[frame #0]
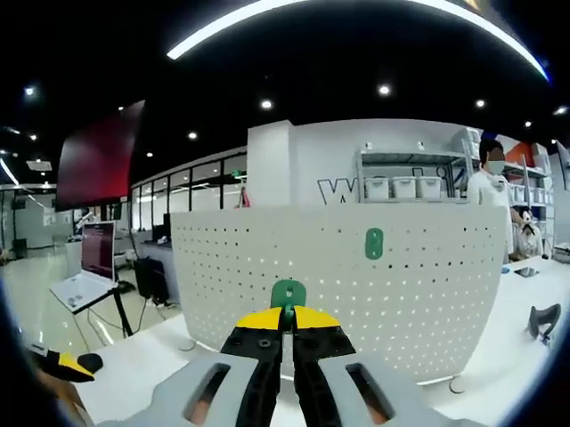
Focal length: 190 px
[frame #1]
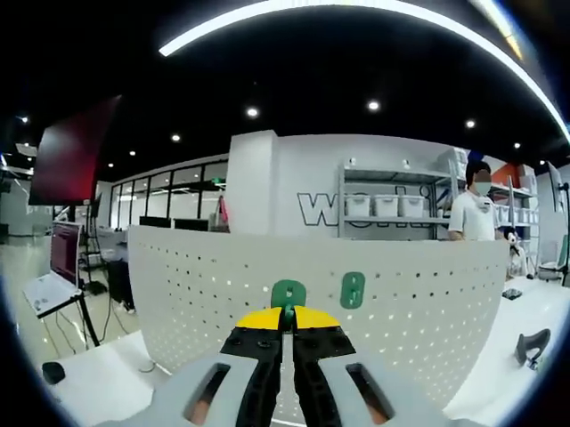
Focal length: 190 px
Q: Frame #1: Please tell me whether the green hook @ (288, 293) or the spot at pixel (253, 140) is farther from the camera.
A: I'd go with the spot at pixel (253, 140).
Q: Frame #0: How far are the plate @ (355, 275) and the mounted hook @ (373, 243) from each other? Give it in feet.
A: I get 0.2 ft.
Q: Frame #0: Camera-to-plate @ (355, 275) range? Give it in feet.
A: Depth: 0.8 ft.
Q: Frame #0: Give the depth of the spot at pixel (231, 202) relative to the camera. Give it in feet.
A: Maybe 12.2 ft.
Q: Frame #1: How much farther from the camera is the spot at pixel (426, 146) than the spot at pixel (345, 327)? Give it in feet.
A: 6.7 ft more distance.
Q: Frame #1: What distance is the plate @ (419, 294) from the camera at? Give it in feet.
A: Approximately 0.6 ft.
